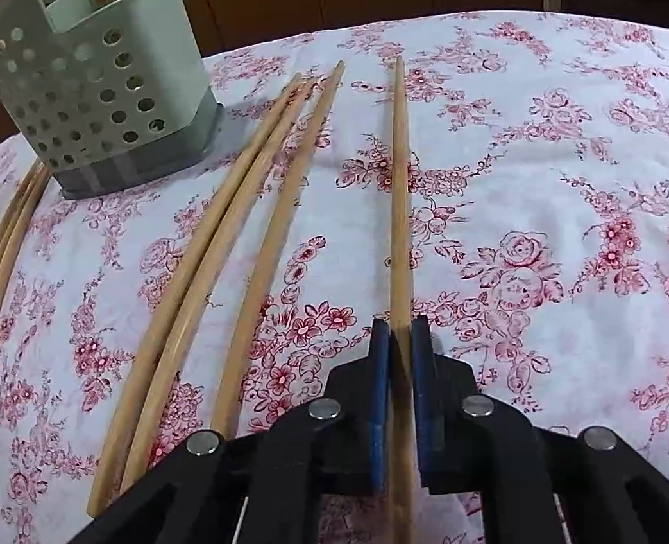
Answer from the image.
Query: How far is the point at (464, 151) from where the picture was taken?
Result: Roughly 17.9cm
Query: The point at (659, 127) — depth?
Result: Roughly 16.3cm
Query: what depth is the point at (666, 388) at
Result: Roughly 9.7cm
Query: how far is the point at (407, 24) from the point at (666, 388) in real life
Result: Roughly 30.6cm
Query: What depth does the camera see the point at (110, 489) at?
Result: Roughly 11.9cm
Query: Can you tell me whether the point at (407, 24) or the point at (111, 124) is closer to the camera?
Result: The point at (111, 124)
